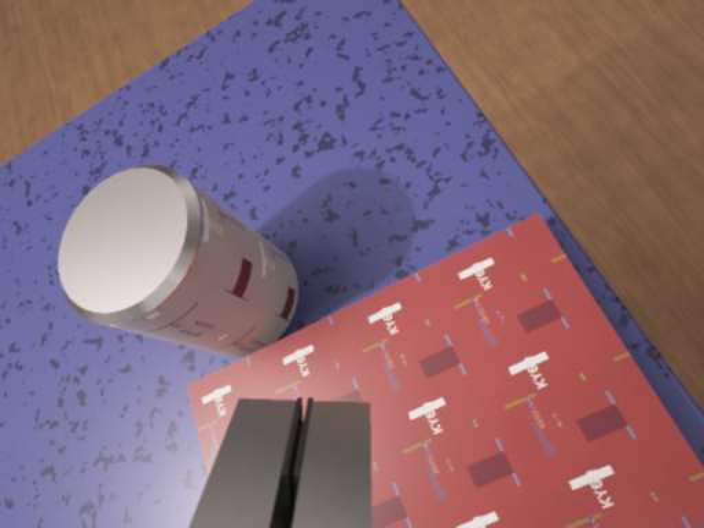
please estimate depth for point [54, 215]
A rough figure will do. About 0.38m.
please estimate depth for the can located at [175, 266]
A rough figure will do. About 0.19m.
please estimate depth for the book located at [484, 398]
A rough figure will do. About 0.23m.
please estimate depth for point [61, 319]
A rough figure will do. About 0.35m.
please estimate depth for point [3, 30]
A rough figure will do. About 1.91m.
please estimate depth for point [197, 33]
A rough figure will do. About 1.56m.
